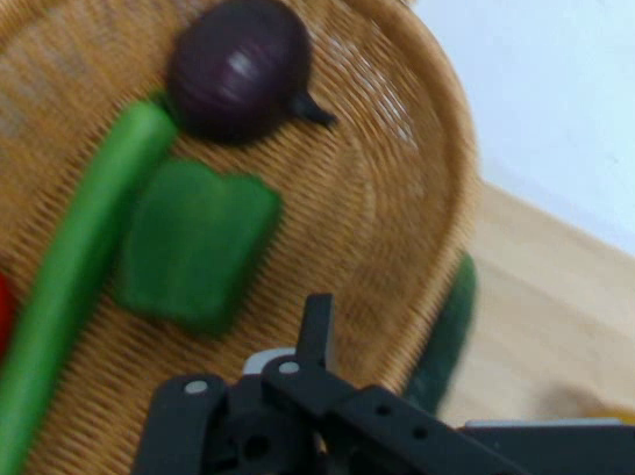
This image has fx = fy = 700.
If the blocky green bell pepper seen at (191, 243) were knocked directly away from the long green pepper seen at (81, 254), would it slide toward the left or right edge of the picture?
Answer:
right
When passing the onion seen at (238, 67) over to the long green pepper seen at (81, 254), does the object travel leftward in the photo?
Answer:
yes
